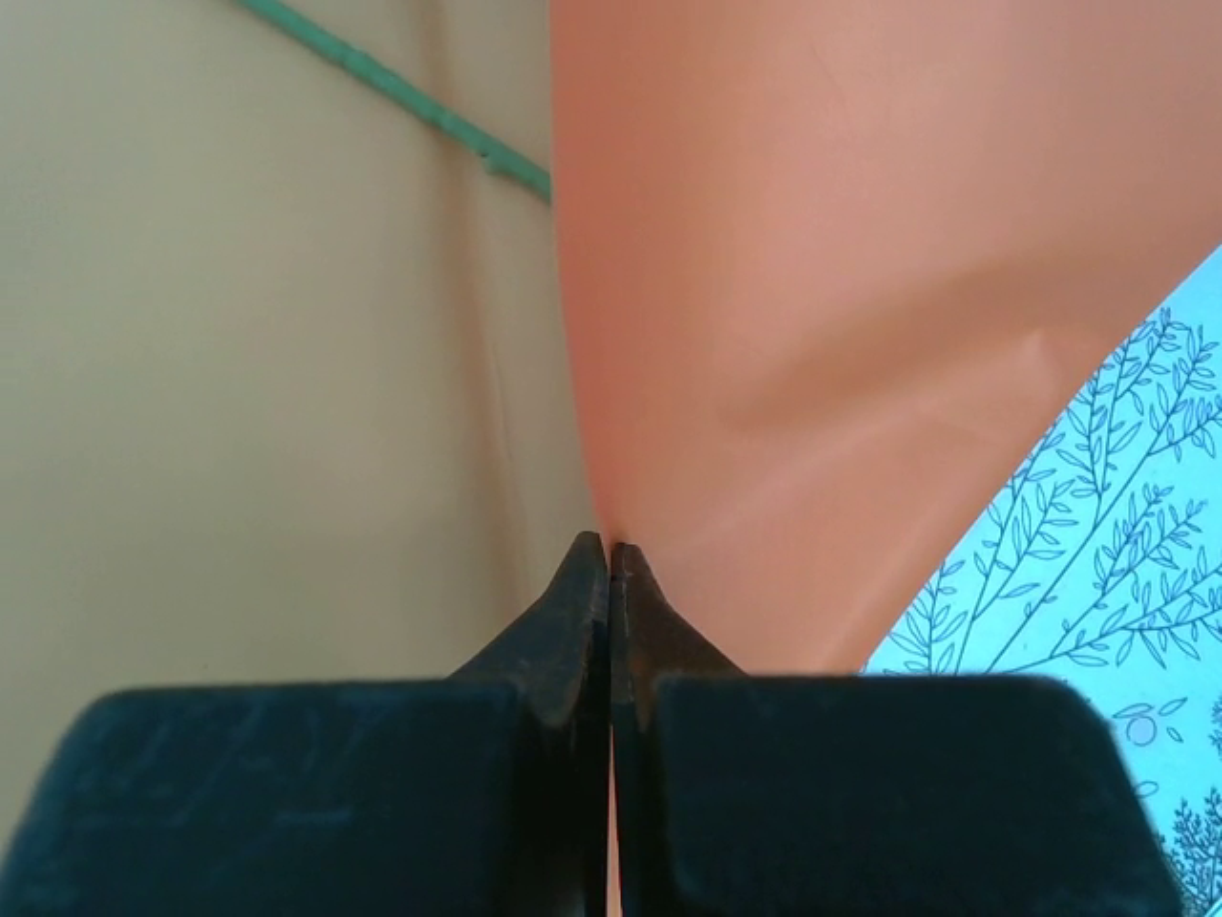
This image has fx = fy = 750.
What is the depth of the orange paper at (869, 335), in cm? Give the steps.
Real size: about 12.8 cm
Edge pixels: (569, 335), (1121, 335)
Apparent size = 1121 - 569 = 552 px
Distance = focal length * real size / apparent size = 750 * 12.8 / 552 = 17.4 cm
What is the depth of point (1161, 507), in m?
0.175
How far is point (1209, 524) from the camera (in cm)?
17.6
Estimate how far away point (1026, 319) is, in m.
0.167
